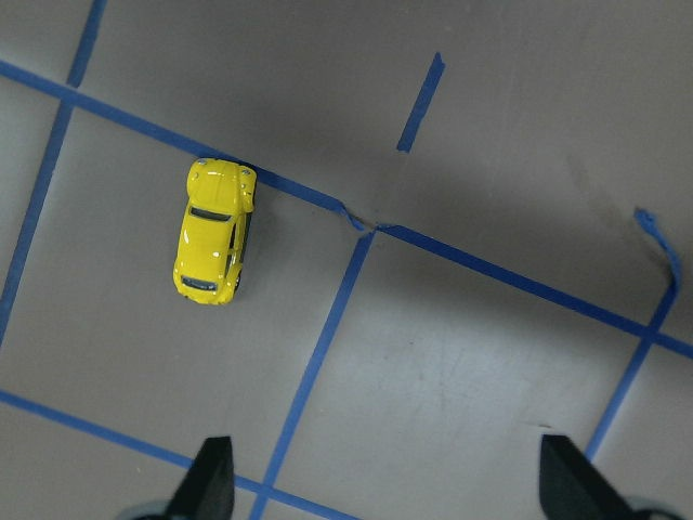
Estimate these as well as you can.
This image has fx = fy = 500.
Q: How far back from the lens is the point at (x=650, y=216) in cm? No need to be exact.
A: ~39 cm
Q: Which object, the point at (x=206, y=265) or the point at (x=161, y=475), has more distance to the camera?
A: The point at (x=161, y=475)
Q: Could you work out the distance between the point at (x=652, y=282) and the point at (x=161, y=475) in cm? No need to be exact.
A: ~43 cm
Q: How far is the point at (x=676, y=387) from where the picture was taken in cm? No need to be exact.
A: ~41 cm
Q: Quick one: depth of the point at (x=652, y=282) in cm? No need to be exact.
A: ~40 cm
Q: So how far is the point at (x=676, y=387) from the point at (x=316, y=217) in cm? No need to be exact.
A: ~33 cm
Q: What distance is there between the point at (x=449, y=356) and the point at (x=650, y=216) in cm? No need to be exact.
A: ~19 cm
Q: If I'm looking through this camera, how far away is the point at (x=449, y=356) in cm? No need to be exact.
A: ~40 cm
